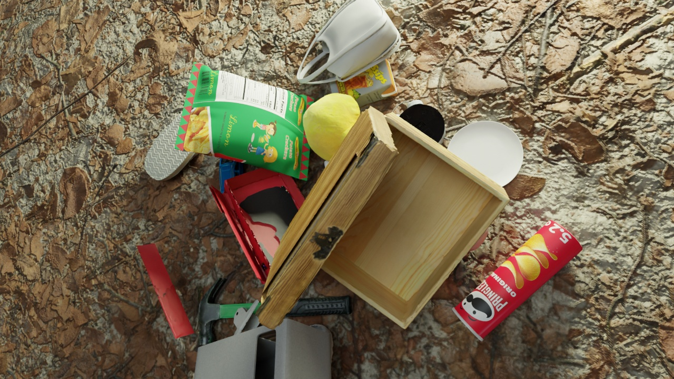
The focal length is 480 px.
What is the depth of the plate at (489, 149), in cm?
88.9
